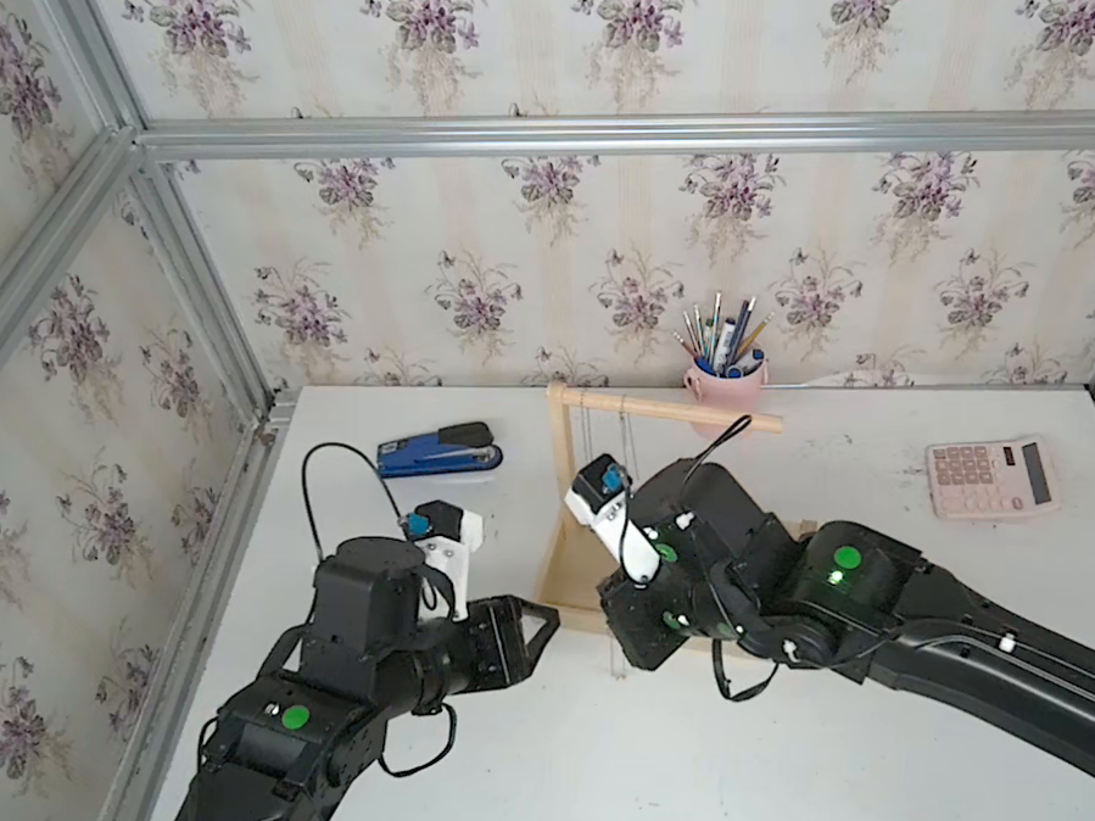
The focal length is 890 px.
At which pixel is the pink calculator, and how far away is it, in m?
(970, 481), 1.116 m
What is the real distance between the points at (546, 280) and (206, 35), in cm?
43.5
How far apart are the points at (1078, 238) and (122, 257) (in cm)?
111.7
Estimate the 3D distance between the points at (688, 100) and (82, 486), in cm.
75.0
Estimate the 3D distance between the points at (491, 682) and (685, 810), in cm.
31.2
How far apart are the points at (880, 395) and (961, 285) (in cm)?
18.6
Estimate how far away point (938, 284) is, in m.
1.160
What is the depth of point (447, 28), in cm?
90.5
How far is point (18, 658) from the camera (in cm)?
81.1
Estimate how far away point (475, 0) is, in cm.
89.0
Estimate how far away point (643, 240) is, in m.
1.102
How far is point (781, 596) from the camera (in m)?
0.509
